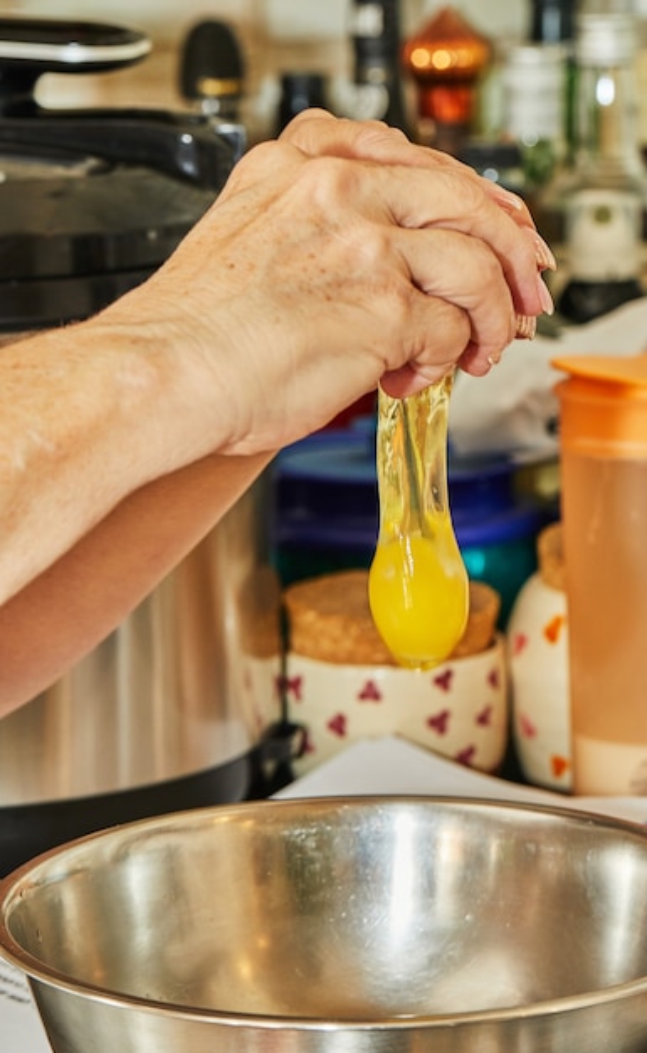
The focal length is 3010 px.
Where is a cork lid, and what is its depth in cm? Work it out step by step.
Pixel: (353, 626)
Edges: (288, 618), (494, 623)
Size in the image = sqrt((494 - 288)^2 + (623 - 618)^2) = 206 px
Actual size ≈ 11.7 cm
Depth = focal length * actual size / size in the image = 3010 * 11.7 / 206 = 171.0 cm
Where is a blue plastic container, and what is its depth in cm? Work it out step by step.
Pixel: (352, 512)
Edges: (278, 495), (540, 529)
Size in the image = sqrt((540 - 278)^2 + (529 - 495)^2) = 264 px
Actual size ≈ 15.9 cm
Depth = focal length * actual size / size in the image = 3010 * 15.9 / 264 = 181.3 cm
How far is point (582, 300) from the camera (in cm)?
219.8
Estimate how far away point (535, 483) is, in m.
1.862
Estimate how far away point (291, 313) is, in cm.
124.3
